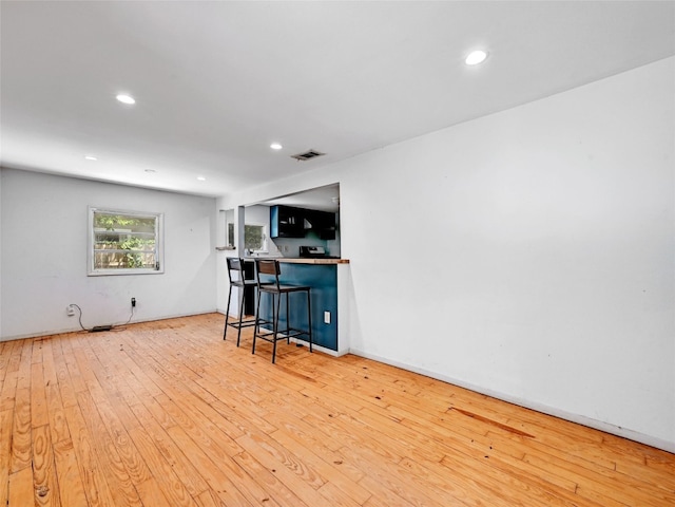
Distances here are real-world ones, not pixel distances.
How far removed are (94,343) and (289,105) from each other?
13.1 feet

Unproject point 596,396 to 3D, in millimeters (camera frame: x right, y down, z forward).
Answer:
(1734, 957, 1918)

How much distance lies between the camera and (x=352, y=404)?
2240 millimetres

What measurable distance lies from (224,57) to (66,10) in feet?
2.25

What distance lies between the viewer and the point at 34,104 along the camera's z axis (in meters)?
2.17

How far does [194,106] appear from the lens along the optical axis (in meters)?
2.22

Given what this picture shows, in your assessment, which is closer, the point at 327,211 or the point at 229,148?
the point at 229,148

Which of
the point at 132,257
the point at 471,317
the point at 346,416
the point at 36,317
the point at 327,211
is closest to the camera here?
the point at 346,416

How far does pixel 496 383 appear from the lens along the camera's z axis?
2.34 m

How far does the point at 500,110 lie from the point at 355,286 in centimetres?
217

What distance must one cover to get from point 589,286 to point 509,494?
1.40m

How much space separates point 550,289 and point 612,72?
1459 mm

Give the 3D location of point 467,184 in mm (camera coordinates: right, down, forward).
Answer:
(1136, -603, 2498)

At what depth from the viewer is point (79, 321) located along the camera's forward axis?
4395 mm

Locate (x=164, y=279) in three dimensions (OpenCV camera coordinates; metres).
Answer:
(-3.16, 0.47, 5.21)

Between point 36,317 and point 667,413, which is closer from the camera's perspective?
point 667,413

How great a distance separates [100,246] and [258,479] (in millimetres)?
4824

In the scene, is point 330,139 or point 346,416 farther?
point 330,139

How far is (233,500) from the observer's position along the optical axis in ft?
4.44

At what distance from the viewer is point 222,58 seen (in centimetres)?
167

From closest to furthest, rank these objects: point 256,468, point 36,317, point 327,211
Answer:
point 256,468 < point 36,317 < point 327,211

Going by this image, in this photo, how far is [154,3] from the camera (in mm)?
1292

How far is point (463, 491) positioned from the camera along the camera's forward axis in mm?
1408
